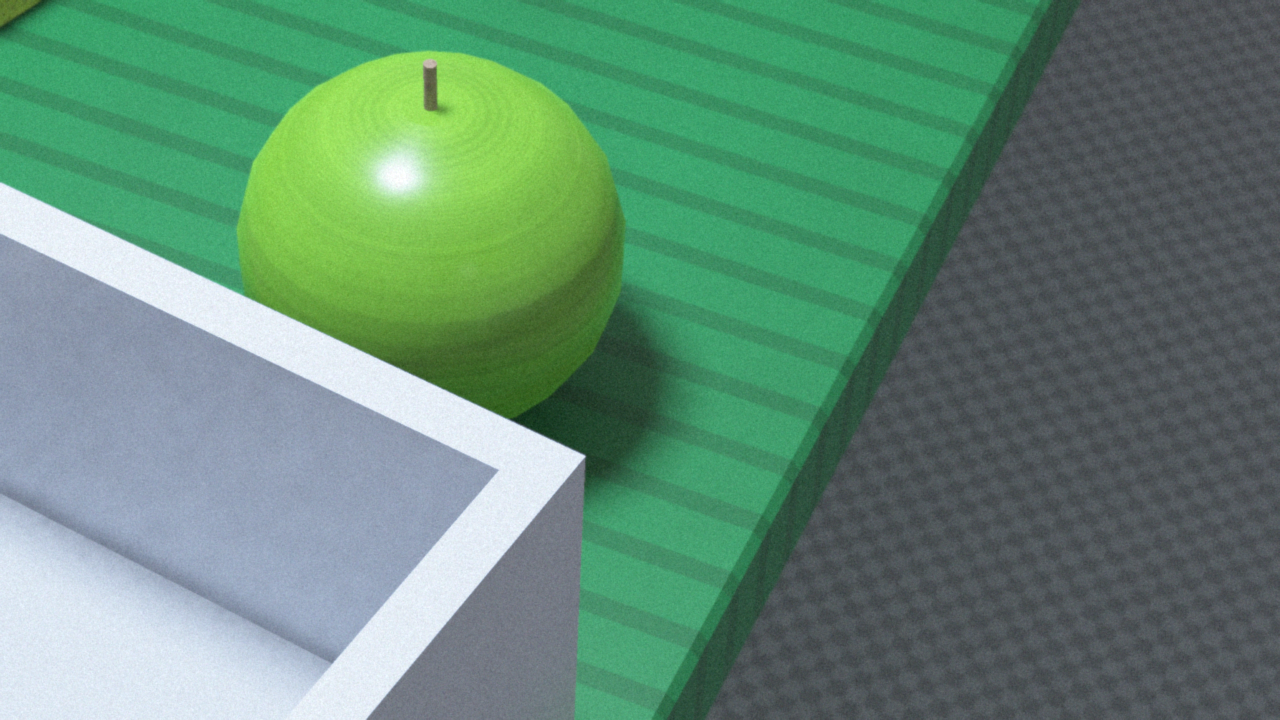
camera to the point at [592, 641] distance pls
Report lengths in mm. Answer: From where the picture was taken, the point at [592, 641] is about 518 mm away.
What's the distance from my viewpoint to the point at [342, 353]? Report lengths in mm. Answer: The camera sees the point at [342, 353] at a depth of 461 mm.
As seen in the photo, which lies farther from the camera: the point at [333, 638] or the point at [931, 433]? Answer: From the camera's viewpoint, the farther of the point at [333, 638] and the point at [931, 433] is the point at [931, 433].
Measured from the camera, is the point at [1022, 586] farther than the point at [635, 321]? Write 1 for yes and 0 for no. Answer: 1
